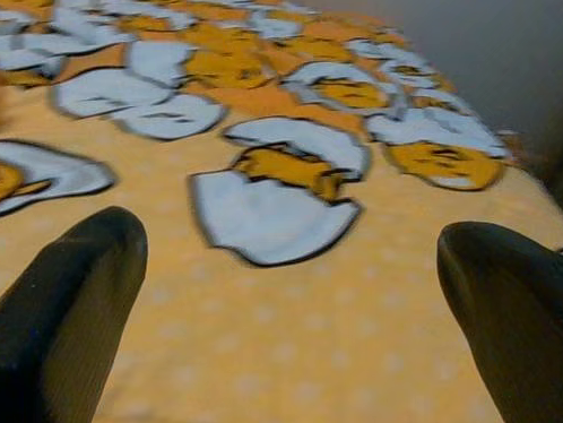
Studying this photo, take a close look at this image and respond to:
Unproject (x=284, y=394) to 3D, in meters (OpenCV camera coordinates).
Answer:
(0.001, 0.094, 0.241)

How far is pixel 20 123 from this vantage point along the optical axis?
380mm

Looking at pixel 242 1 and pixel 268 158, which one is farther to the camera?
pixel 242 1

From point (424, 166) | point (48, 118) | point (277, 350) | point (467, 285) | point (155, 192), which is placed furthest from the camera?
point (424, 166)

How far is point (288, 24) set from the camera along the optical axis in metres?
0.87

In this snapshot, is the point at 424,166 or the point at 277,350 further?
the point at 424,166

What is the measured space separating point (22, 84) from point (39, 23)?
215mm

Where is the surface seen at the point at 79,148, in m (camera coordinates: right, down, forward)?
(-0.164, -0.051, 0.362)

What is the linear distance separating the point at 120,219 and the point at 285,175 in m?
0.31

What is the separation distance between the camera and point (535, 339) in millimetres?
74

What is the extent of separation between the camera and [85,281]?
69mm

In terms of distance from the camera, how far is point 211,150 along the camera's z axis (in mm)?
404

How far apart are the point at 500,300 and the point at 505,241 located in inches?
0.45

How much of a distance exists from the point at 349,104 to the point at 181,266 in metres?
0.37

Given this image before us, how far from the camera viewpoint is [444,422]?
0.820ft

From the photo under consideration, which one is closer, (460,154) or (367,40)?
(460,154)

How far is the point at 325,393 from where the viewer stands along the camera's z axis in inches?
9.72

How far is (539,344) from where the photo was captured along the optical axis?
2.86 inches

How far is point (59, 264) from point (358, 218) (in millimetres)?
313

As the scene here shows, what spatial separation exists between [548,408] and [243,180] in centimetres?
31.7

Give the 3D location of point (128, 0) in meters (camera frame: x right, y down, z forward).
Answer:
(-0.280, -0.385, 0.806)

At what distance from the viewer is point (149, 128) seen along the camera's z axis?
41.3 centimetres

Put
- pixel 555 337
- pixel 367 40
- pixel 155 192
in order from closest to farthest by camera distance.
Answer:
pixel 555 337 < pixel 155 192 < pixel 367 40
